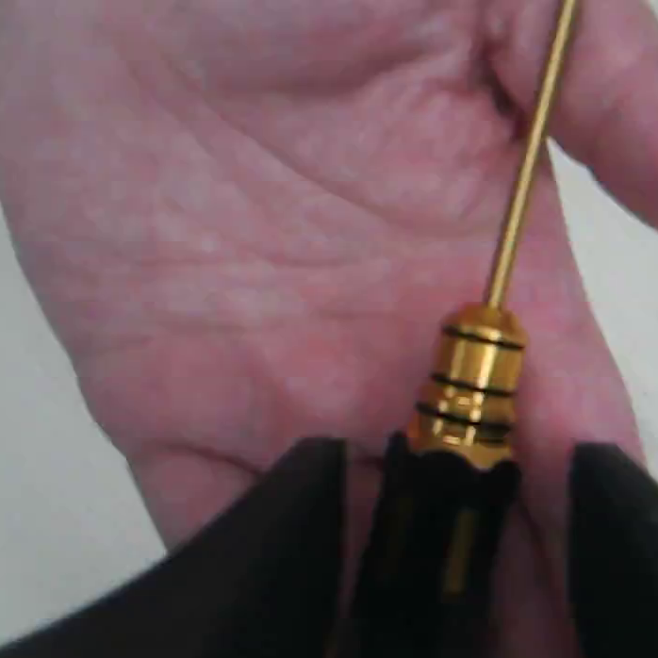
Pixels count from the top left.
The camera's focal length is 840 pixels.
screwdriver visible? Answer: Yes.
